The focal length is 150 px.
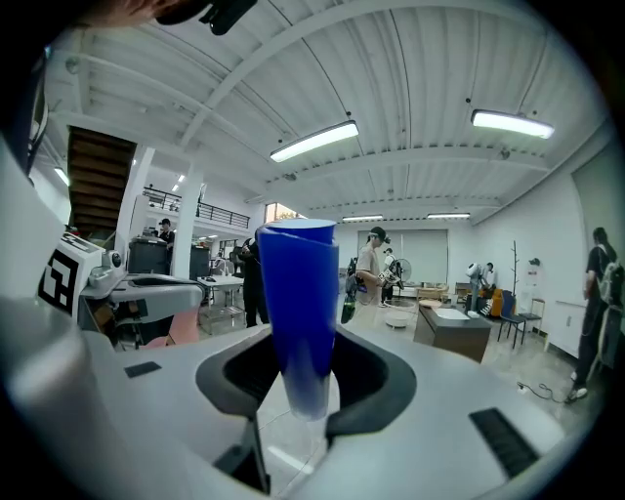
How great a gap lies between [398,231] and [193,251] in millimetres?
5777

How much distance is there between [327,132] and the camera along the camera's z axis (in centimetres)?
132.6

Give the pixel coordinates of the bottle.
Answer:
[298,312]

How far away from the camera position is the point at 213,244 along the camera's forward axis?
31.473ft

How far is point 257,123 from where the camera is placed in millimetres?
1501

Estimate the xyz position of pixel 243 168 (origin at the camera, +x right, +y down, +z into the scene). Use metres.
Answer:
(-1.303, -1.669, 2.532)

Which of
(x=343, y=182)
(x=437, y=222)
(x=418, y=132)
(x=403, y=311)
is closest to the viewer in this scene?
(x=418, y=132)

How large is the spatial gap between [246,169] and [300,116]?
160.8 cm

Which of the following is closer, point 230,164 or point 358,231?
point 230,164

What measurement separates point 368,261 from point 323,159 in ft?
6.042

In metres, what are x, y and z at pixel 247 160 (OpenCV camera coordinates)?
(-1.123, -1.670, 2.293)

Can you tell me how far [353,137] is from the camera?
1.688 metres

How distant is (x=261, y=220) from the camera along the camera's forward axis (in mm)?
7717

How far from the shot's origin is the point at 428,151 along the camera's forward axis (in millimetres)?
1527

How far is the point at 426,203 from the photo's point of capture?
304.7 centimetres

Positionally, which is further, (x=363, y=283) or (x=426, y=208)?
(x=426, y=208)

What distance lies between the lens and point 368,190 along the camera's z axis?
3.201 metres

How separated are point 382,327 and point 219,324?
3.001 metres
